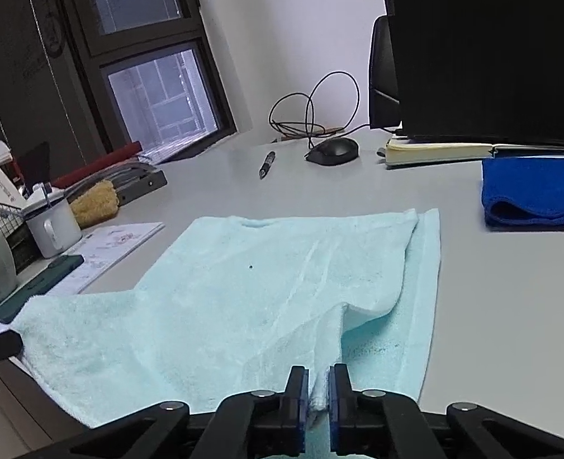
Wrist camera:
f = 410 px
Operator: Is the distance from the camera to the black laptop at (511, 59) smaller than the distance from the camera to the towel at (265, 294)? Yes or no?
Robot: no
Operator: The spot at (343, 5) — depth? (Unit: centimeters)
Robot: 170.9 cm
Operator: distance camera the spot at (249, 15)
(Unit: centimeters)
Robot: 194.2 cm
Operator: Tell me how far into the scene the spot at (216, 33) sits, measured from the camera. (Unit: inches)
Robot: 73.0 in
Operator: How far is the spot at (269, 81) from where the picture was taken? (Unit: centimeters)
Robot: 208.0 cm
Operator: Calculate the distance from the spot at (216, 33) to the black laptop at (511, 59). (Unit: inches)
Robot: 67.8 in
